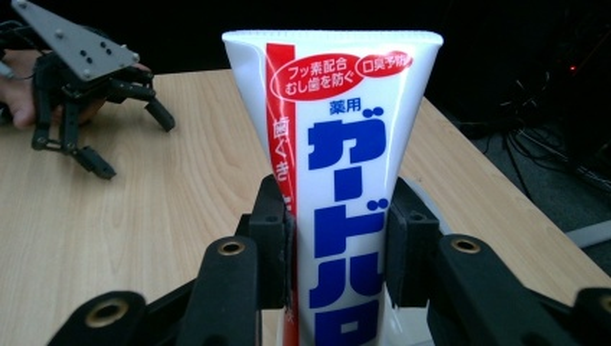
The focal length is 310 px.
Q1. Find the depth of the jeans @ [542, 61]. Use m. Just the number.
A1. Can't see any jeans

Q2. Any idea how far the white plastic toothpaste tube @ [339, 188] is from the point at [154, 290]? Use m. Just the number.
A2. 0.254

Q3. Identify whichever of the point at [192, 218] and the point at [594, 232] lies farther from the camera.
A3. point at [594, 232]

